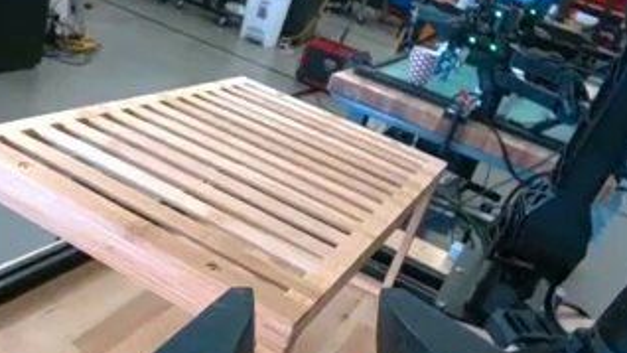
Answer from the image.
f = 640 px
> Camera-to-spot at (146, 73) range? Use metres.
around 4.16 m
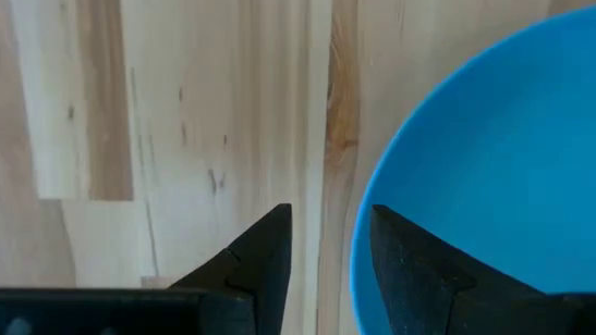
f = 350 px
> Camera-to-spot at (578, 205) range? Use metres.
around 0.17 m
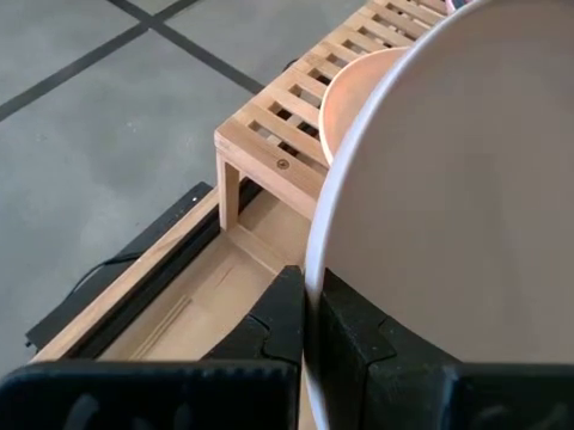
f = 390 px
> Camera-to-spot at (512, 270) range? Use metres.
around 0.15 m
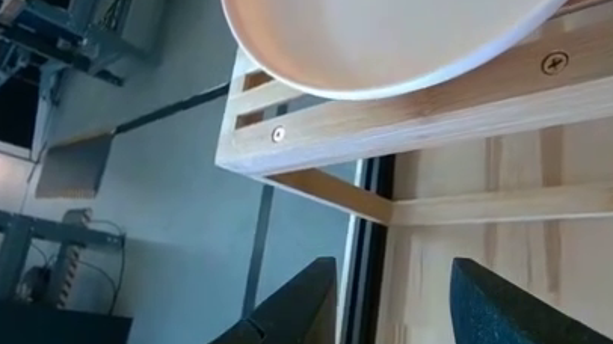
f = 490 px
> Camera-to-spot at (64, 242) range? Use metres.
around 2.84 m
